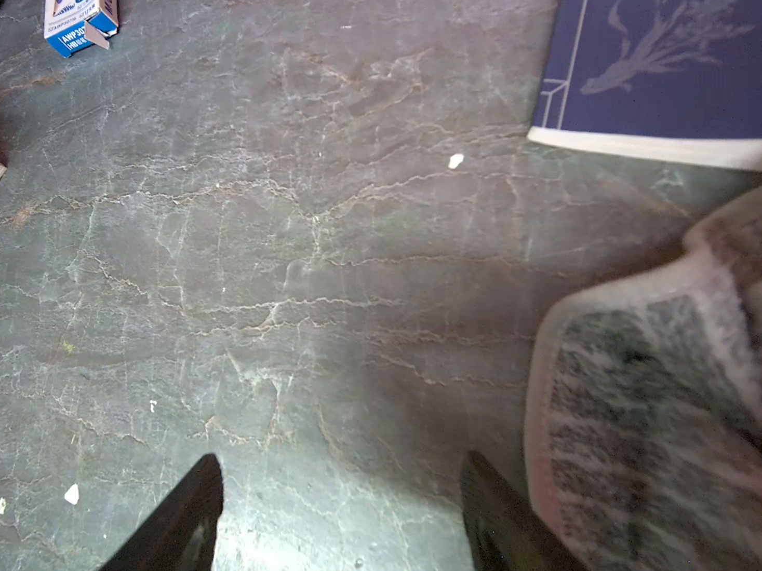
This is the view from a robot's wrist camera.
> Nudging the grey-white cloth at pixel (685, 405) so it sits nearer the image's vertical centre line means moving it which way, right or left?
Left
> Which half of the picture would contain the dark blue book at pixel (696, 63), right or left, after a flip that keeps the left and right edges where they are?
Right
